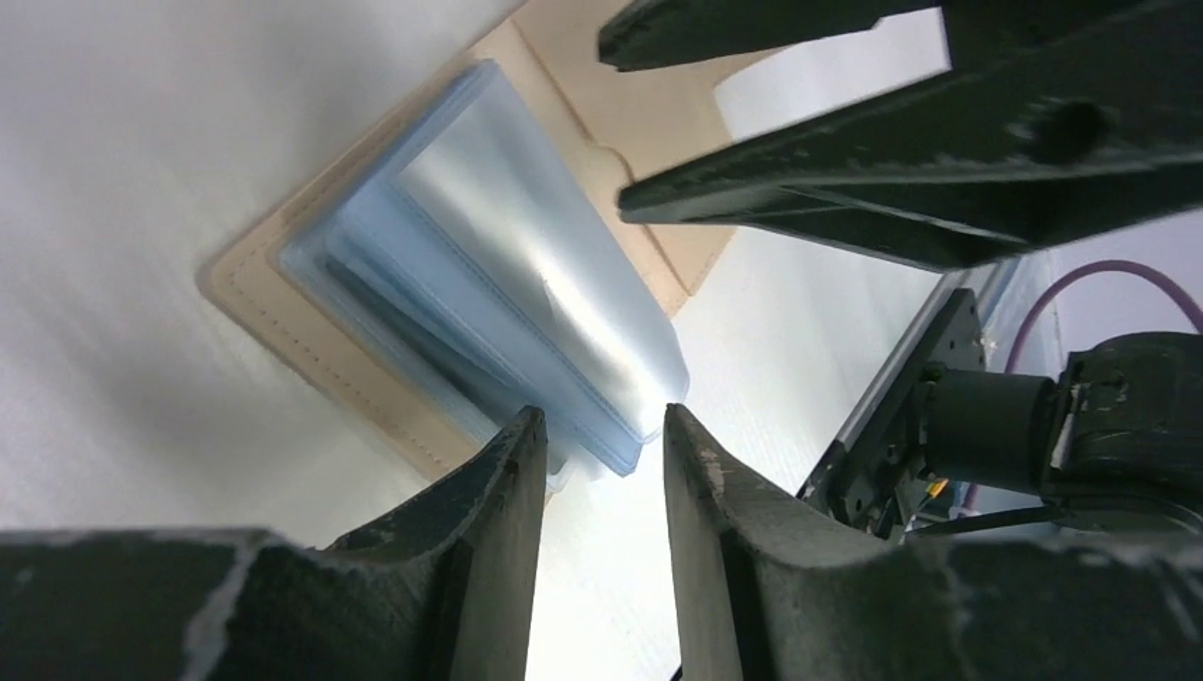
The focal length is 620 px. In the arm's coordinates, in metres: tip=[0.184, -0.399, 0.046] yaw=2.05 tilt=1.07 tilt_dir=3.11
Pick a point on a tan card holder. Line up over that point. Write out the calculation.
Tan card holder: at (629, 124)
Spot straight below the gripper: (577, 415)
Error right in the image ≈ 0.040 m
Error up in the image ≈ 0.088 m
Image right, in the arm's axes = (cos(yaw), sin(yaw)) = (cos(2.05), sin(2.05)) = (-0.461, 0.887)
Image up, in the arm's axes = (-sin(yaw), cos(yaw)) = (-0.887, -0.461)
Move = error right · image right + error up · image up = 0.040 · (-0.461, 0.887) + 0.088 · (-0.887, -0.461) = (-0.096, -0.005) m
Goal = tip + move = (0.184, -0.399) + (-0.096, -0.005) = (0.088, -0.404) m
Distance to move = √((-0.096)² + (-0.005)²) = 0.096 m
Lined up before the move (within 0.02 m)? 0.096 ≥ 0.02, so no
